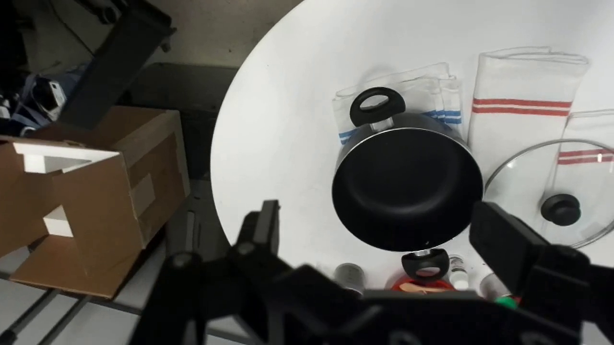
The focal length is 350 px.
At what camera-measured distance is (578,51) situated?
54.3 cm

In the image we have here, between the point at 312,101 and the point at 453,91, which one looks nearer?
the point at 453,91

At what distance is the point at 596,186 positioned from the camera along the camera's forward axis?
0.638m

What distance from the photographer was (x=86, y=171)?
767 millimetres

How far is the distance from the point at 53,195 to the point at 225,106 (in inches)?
25.56

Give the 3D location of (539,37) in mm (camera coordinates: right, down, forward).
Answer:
(357, -211, 544)

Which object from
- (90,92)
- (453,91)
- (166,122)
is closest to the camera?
(90,92)

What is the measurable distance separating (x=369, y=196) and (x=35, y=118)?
1.493m

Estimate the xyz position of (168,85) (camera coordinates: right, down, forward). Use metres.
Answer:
(-0.624, -0.399, 1.577)

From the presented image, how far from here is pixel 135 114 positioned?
0.981m

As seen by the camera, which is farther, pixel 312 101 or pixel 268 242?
pixel 312 101

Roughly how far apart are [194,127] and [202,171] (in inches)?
6.49

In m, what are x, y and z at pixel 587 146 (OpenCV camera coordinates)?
(0.481, -0.047, 0.606)

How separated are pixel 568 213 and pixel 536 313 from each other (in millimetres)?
668

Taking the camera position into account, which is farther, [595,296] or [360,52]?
[360,52]

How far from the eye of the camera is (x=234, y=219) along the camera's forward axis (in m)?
0.828

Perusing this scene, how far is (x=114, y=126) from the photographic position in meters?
0.909

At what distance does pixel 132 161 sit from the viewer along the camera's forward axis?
840 millimetres

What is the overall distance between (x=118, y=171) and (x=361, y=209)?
56.2cm

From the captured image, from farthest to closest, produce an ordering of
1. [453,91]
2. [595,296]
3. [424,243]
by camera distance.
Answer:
[424,243], [453,91], [595,296]

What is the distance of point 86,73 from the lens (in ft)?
1.121

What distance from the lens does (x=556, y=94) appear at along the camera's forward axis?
57.3 centimetres

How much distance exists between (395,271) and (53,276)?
0.855m
